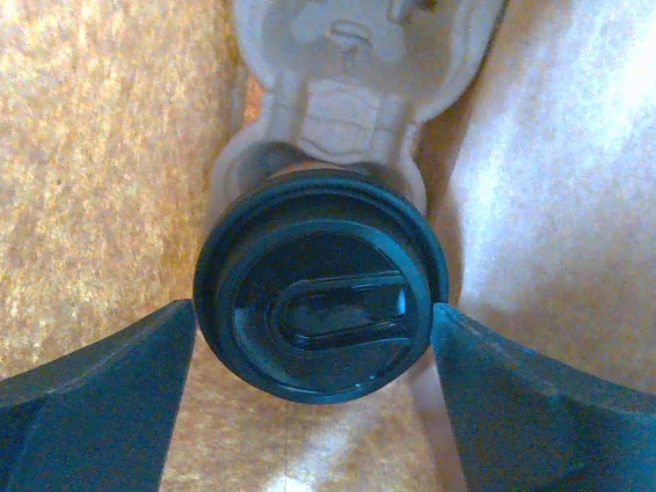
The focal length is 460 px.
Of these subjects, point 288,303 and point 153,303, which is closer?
point 288,303

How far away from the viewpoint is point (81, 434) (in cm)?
7.8

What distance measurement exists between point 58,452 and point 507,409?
0.271ft

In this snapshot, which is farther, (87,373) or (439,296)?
(439,296)

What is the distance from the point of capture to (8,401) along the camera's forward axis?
0.214 feet

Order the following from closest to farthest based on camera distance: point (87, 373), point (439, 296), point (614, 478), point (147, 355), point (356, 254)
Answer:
point (614, 478), point (87, 373), point (147, 355), point (356, 254), point (439, 296)

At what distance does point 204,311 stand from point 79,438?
6.6cm

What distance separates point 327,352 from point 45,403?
0.09 m

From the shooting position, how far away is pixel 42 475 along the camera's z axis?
0.218ft

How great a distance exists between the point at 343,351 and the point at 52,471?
88 mm

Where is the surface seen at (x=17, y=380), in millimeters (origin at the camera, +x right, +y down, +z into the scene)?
(-57, 25, 81)

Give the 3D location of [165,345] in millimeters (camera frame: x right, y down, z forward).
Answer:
(-44, 27, 121)

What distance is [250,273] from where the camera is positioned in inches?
5.25

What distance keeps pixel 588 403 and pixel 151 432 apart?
96 mm

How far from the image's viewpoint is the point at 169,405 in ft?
0.41

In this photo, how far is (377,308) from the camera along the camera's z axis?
0.14 meters

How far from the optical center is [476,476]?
108 mm

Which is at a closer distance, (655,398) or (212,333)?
(655,398)

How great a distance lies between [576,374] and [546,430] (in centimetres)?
1.9

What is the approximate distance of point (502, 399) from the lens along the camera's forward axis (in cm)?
9.3

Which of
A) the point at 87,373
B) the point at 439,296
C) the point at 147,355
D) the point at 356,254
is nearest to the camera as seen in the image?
the point at 87,373

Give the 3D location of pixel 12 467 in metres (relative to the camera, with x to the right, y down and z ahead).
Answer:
(-0.044, 0.031, 0.060)

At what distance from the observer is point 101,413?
0.09m
